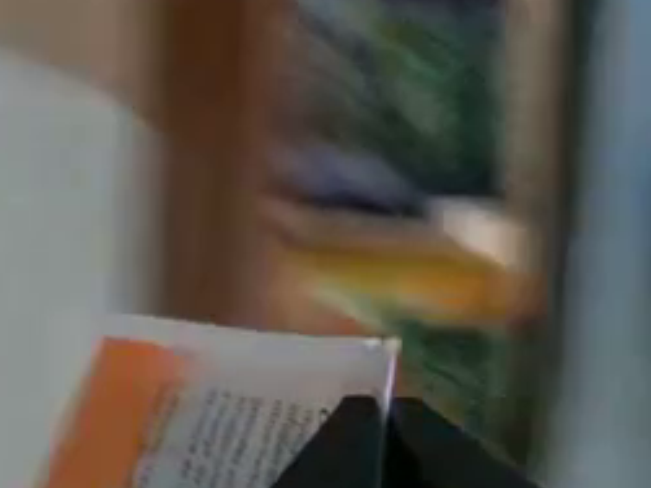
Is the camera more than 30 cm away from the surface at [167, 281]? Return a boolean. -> false
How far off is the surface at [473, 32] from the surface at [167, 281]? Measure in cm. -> About 10.7 cm, straight-line.
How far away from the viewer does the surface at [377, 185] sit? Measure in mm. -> Roughly 228 mm from the viewpoint.
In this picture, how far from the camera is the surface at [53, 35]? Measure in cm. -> That's 20.9 cm.
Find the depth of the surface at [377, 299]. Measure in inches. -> 8.7 in, roughly.
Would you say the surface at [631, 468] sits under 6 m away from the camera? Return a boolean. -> true
